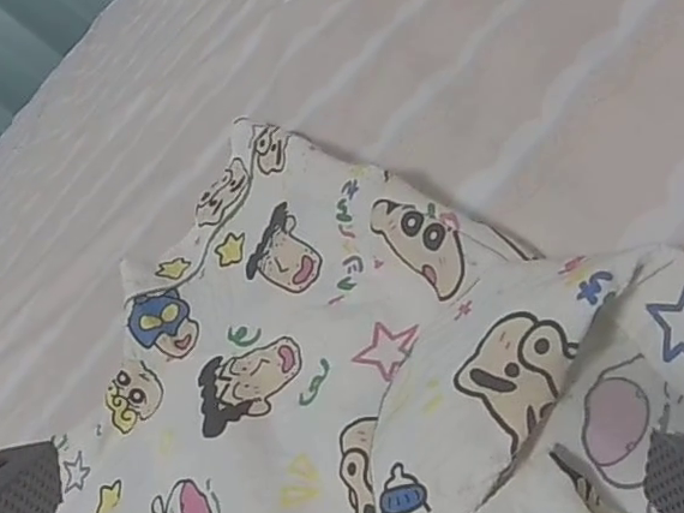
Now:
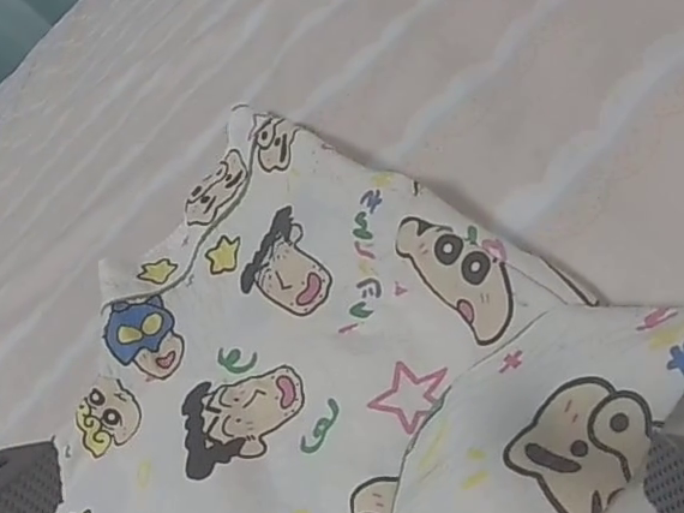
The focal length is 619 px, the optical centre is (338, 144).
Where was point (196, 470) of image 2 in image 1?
[211, 430]
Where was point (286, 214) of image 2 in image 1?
[282, 209]
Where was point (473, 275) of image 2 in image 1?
[432, 243]
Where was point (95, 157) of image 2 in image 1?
[112, 175]
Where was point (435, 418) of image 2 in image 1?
[405, 365]
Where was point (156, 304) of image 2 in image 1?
[173, 296]
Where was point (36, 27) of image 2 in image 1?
[47, 58]
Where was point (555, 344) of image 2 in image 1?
[494, 291]
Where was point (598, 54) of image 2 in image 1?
[541, 54]
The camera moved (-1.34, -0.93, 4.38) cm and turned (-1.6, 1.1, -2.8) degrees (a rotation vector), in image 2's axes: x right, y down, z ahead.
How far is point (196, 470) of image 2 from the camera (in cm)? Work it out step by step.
Match in image 1: (211, 430)
Lens distortion: too large to triangulate
Depth: about 23.5 cm
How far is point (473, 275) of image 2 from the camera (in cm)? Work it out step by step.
Match in image 1: (432, 243)
Lens distortion: small
With the camera's turn undone = (432, 243) rotated by (1.6, -1.1, 2.8) degrees = (415, 229)
Shift in x = 415 - 473 = -58 px
Pixels from centre = 415 - 338 = 77 px
Depth = (focal length * move right - pixels from centre * move ahead) / shift = (619 * (-1.34) - 77 * 4.38) / (-58) = (-829.46 - 337.26) / (-58) = -1166.72 / (-58) = 20.1 cm
